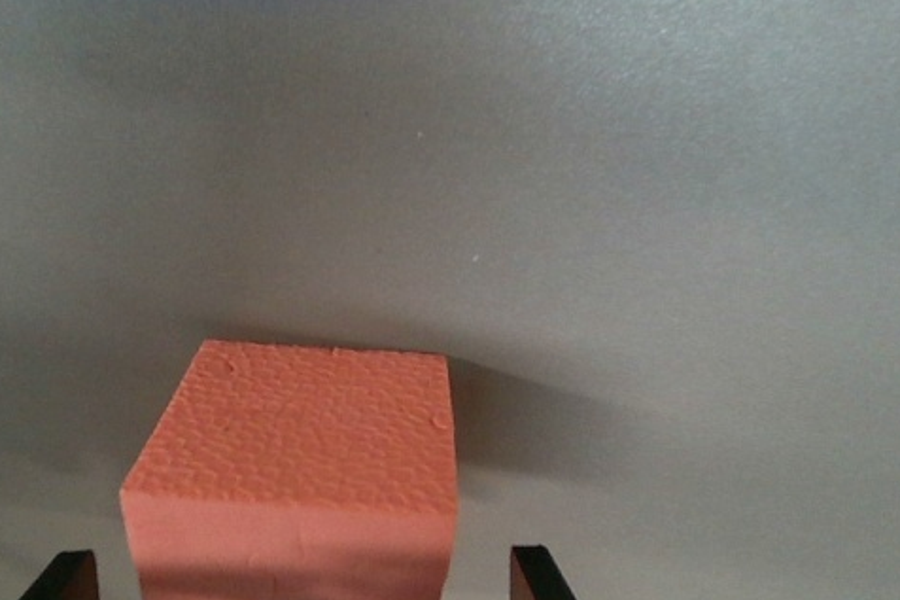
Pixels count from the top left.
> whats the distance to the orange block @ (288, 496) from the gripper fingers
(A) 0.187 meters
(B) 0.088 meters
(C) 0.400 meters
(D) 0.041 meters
D
